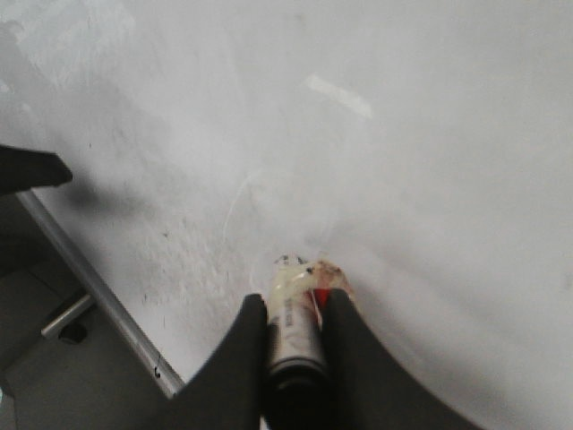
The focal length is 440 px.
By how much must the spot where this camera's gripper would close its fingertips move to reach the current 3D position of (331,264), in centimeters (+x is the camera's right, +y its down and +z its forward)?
(2.0, -0.3, 9.9)

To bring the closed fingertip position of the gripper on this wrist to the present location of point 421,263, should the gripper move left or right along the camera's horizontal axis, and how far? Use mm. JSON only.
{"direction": "right", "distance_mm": 58}

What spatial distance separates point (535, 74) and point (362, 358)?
13.8cm

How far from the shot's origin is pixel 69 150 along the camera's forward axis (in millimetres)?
385

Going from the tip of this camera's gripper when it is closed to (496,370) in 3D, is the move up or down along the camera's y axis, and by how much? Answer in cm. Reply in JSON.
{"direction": "down", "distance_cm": 3.5}

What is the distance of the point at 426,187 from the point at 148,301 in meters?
0.230

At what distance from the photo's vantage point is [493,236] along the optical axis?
177 mm

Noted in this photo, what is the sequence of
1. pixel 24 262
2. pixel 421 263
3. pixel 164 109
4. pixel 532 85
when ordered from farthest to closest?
1. pixel 164 109
2. pixel 24 262
3. pixel 421 263
4. pixel 532 85

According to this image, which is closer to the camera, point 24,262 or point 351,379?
point 351,379

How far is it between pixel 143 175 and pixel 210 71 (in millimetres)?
98

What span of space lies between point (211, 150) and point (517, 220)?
0.175m

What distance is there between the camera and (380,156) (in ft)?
0.669

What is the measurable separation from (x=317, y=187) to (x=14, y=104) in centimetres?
38.1

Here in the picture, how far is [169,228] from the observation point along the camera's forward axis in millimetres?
306

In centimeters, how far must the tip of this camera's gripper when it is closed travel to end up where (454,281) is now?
9.9

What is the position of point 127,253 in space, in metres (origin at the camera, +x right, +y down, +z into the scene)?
(-0.126, 0.037, 0.342)

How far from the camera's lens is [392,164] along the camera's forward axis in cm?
20.0

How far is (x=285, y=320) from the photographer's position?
10.5cm

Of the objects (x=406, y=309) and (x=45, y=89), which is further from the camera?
(x=45, y=89)

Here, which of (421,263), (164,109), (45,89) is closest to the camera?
(421,263)

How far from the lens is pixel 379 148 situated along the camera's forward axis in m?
0.204

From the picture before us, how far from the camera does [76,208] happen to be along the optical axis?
0.388 metres

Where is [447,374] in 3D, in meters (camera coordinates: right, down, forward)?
(0.069, 0.074, 0.193)

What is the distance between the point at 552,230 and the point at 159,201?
0.239m

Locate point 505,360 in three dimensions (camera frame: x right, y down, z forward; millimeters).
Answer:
(87, 62, 178)

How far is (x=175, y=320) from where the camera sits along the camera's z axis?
311 millimetres

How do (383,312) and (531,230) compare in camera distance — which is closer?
(531,230)
